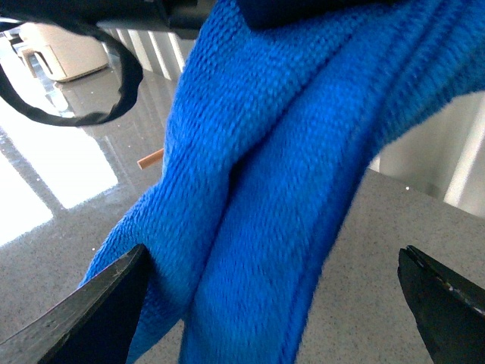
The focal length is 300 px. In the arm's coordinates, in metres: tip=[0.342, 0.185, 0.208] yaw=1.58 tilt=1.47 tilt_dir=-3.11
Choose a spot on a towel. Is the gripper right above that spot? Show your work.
Towel: pixel (289, 167)
Going straight down, the gripper lands at: (266, 253)
Error right in the image ≈ 0.009 m
Error up in the image ≈ -0.006 m, after correcting for the viewing angle (in raw pixels, the point is above the landing spot)
Image right, in the arm's axes = (cos(yaw), sin(yaw)) = (cos(1.58), sin(1.58)) = (-0.009, 1.000)
Image up, in the arm's axes = (-sin(yaw), cos(yaw)) = (-1.000, -0.009)
Move = error right · image right + error up · image up = 0.009 · (-0.009, 1.000) + (-0.006) · (-1.000, -0.009) = (0.006, 0.009) m
Target = tip + move = (0.342, 0.185) + (0.006, 0.009) = (0.348, 0.194) m
Distance to move = √(0.006² + 0.009²) = 0.011 m
Lined up (within 0.02 m)? 0.011 < 0.02, so yes
